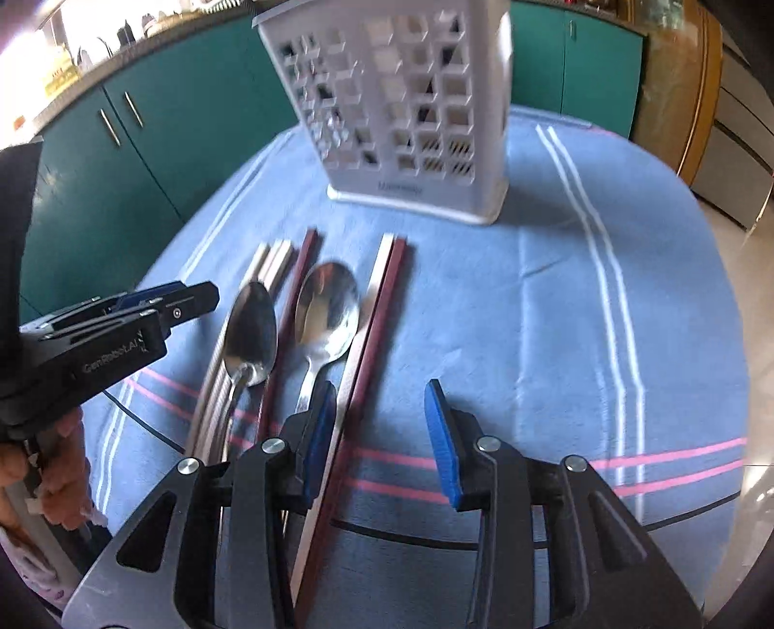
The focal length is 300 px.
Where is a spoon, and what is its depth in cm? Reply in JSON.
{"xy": [329, 300], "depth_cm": 15.2}
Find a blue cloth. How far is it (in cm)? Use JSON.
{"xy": [584, 335], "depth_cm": 13.2}
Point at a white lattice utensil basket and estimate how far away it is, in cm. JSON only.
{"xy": [399, 90], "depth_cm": 12.5}
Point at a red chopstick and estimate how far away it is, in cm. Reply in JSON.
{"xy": [353, 418], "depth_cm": 13.2}
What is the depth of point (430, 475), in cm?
11.2
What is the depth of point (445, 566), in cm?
8.8
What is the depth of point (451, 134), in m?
0.137
